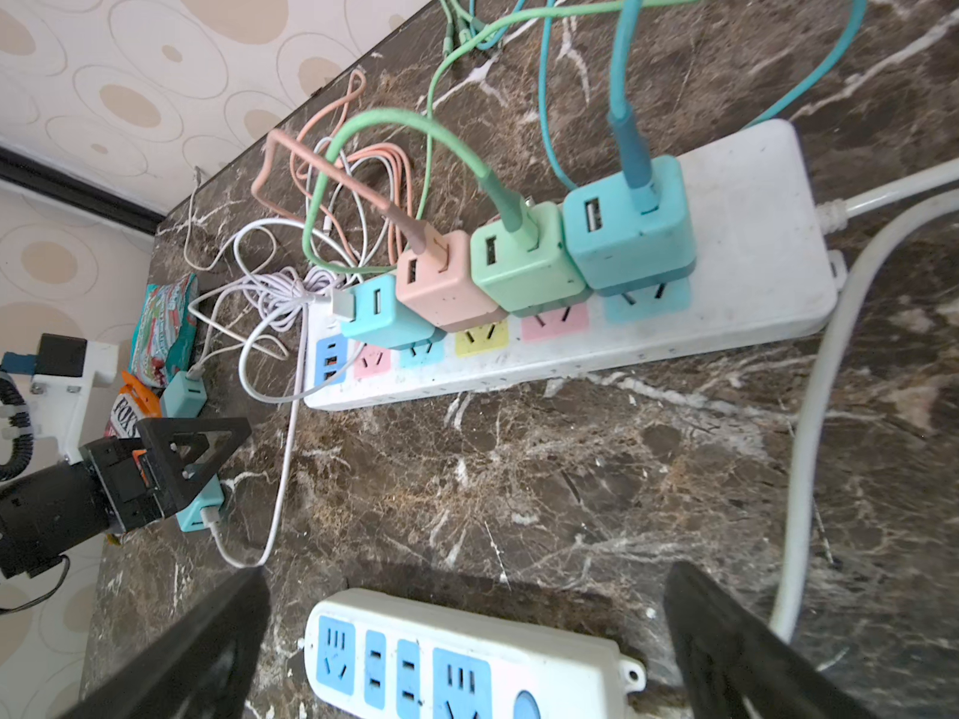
Toward the teal plug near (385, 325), the small power strip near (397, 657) must move in the image in this vertical direction: up.
The correct sideways move for the gripper to line up with the teal plug is to the left.
The correct sideways move for the gripper to avoid the small power strip is to the right.
